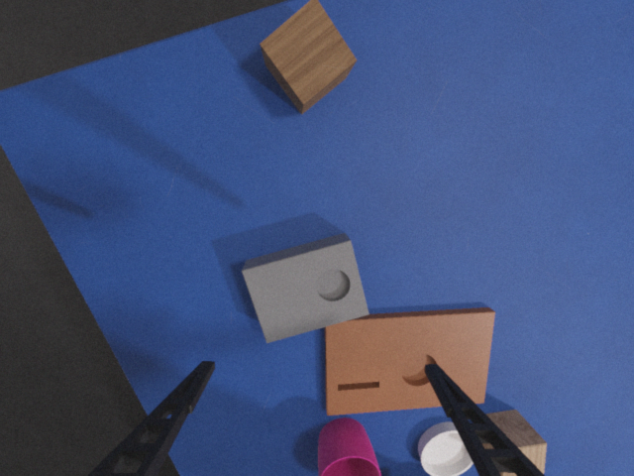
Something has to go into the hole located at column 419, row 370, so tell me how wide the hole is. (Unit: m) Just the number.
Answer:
0.030
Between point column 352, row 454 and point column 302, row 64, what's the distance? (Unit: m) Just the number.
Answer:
0.265
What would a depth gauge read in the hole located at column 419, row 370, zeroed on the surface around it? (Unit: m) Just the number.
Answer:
0.007
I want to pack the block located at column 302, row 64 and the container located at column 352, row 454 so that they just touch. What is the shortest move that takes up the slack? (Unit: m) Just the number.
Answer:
0.245
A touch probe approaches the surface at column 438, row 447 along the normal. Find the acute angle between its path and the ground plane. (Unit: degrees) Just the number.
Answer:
90
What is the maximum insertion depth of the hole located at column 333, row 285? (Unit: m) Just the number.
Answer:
0.005
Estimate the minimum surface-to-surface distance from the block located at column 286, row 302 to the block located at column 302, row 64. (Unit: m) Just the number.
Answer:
0.087
